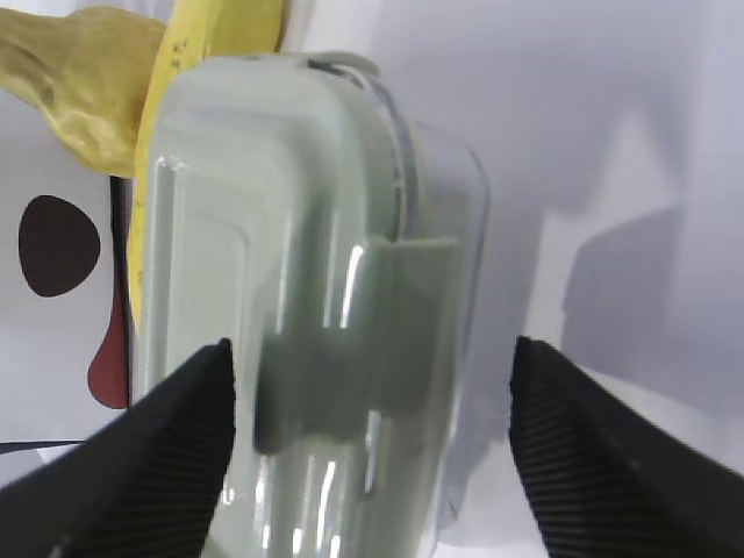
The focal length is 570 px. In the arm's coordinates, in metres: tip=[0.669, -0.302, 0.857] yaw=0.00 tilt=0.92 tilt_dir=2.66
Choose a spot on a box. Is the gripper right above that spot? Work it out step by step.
Box: at (315, 292)
Spot straight below the gripper: (369, 377)
Error right in the image ≈ 0.000 m
Error up in the image ≈ 0.020 m
Image right, in the arm's axes = (cos(yaw), sin(yaw)) = (cos(0.00), sin(0.00)) = (1.000, 0.000)
Image up, in the arm's axes = (-sin(yaw), cos(yaw)) = (0.000, 1.000)
Move = error right × image right + error up × image up = 0.000 × (1.000, 0.000) + 0.020 × (0.000, 1.000) = (0.000, 0.020) m
New position = tip + move = (0.669, -0.302) + (0.000, 0.020) = (0.669, -0.282) m
Length of the move = √(0.000² + 0.020²) = 0.02000 m
Lined up (within 0.02 m)? 0.02000 ≥ 0.02, so no
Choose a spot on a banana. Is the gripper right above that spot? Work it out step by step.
Banana: at (222, 35)
Spot straight below the gripper: (369, 377)
Error right in the image ≈ -0.096 m
Error up in the image ≈ 0.099 m
Image right, in the arm's axes = (cos(yaw), sin(yaw)) = (cos(0.00), sin(0.00)) = (1.000, 0.000)
Image up, in the arm's axes = (-sin(yaw), cos(yaw)) = (0.000, 1.000)
Move = error right × image right + error up × image up = -0.096 × (1.000, 0.000) + 0.099 × (0.000, 1.000) = (-0.096, 0.099) m
New position = tip + move = (0.669, -0.302) + (-0.096, 0.099) = (0.573, -0.203) m
Length of the move = √((-0.096)² + 0.099²) = 0.138 m
Lined up (within 0.02 m)? 0.138 ≥ 0.02, so no
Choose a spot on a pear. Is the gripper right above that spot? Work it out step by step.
Pear: at (70, 87)
Spot straight below the gripper: (369, 377)
Error right in the image ≈ -0.169 m
Error up in the image ≈ 0.090 m
Image right, in the arm's axes = (cos(yaw), sin(yaw)) = (cos(0.00), sin(0.00)) = (1.000, 0.000)
Image up, in the arm's axes = (-sin(yaw), cos(yaw)) = (0.000, 1.000)
Move = error right × image right + error up × image up = -0.169 × (1.000, 0.000) + 0.090 × (0.000, 1.000) = (-0.169, 0.090) m
New position = tip + move = (0.669, -0.302) + (-0.169, 0.090) = (0.500, -0.212) m
Length of the move = √((-0.169)² + 0.090²) = 0.191 m
Lined up (within 0.02 m)? 0.191 ≥ 0.02, so no
